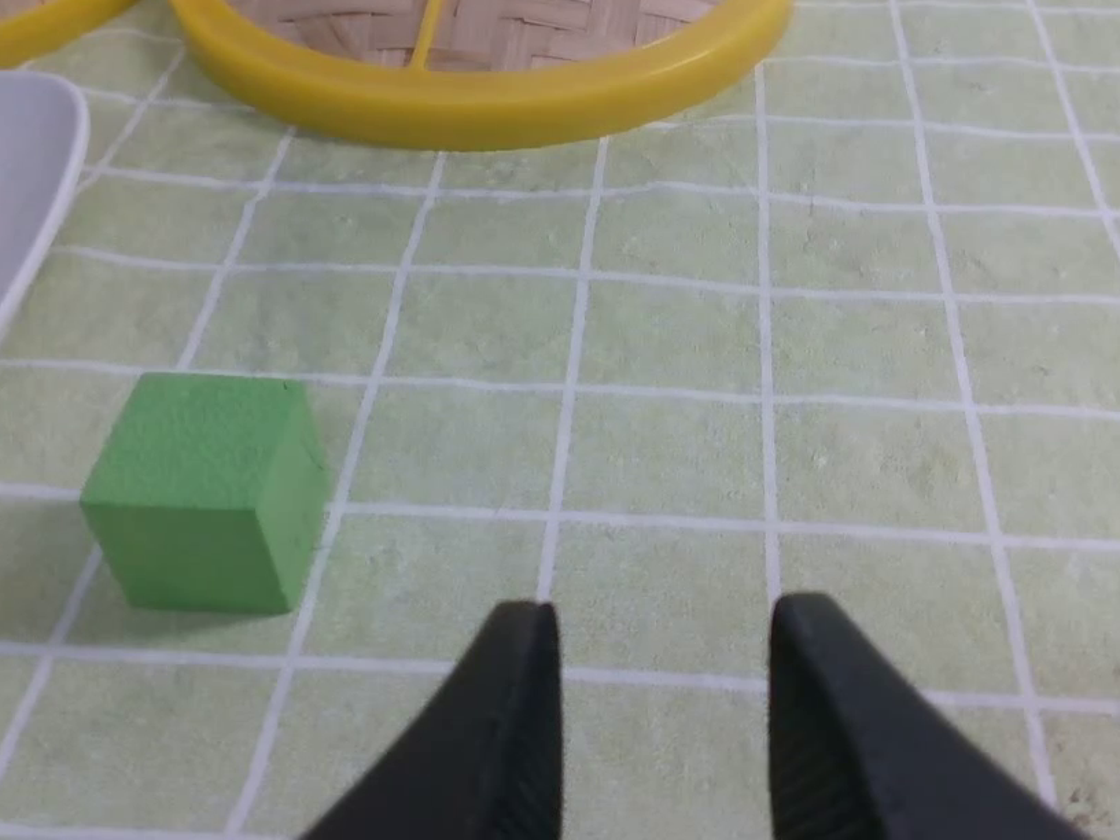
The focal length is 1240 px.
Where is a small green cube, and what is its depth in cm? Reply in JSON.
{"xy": [205, 492], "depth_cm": 23.8}
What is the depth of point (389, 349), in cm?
31.7
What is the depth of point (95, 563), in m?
0.270
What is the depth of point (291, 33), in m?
0.395
